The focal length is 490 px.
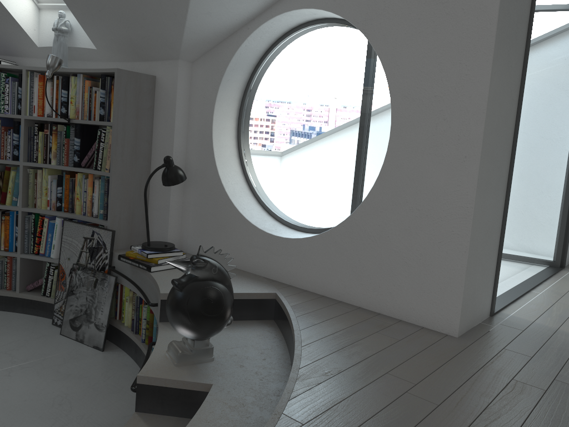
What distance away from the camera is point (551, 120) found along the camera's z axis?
23.9 meters

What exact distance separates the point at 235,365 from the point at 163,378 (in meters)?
0.36

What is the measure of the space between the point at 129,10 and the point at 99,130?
94cm

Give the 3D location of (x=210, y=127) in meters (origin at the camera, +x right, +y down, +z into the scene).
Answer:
(-0.55, -0.53, 3.68)

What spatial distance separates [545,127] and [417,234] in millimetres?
24850

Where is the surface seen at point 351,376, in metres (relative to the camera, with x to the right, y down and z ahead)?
(0.27, 0.72, 1.99)

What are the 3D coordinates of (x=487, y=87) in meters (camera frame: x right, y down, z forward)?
(0.99, -0.54, 2.40)

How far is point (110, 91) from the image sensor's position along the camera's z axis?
147 inches

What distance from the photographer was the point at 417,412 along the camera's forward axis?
1.75m

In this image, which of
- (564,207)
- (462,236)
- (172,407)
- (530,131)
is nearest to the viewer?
(172,407)

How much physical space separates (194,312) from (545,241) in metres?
25.6

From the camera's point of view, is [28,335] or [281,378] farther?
[28,335]

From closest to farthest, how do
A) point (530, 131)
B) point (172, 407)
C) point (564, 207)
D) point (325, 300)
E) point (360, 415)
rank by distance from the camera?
point (360, 415) → point (172, 407) → point (325, 300) → point (564, 207) → point (530, 131)

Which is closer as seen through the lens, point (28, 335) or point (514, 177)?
point (28, 335)

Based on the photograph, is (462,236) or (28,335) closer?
(462,236)

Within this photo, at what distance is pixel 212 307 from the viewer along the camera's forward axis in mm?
2292

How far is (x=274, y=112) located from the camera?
3318cm

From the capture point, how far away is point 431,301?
2.61m

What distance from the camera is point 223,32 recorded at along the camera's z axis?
345 cm

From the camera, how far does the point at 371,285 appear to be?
2.84 meters

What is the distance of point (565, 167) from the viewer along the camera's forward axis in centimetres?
2381

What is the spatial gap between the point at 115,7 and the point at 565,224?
13.7ft

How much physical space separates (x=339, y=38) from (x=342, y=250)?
31.9m
